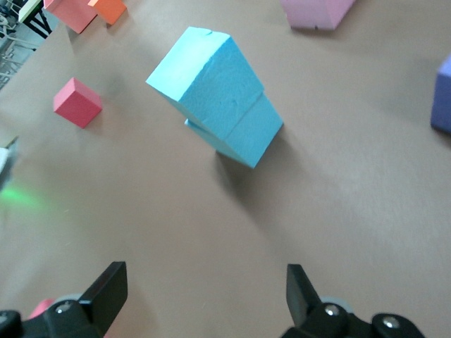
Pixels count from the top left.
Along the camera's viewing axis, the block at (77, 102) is 0.520 metres out.
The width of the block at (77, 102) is 0.079 metres.
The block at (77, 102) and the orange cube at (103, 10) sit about 0.368 metres from each other.
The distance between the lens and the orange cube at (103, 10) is 0.728 metres.
